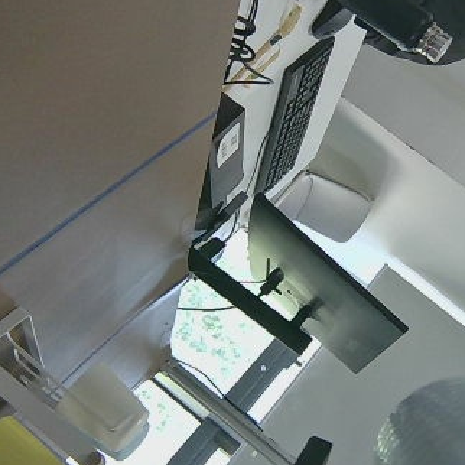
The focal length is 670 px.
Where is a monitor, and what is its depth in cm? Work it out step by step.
Position in the image: (341, 315)
Opposite edges: (248, 230), (380, 351)
Size in pixels = √((380 − 248)² + (351 − 230)²) = 179 px
Real size ≈ 31.2 cm
Distance from the camera = focal length × real size ÷ size in pixels = 670 × 31.2 ÷ 179 = 116.8 cm
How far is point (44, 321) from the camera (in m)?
0.768
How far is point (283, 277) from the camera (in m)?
1.234
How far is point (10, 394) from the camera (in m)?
0.640
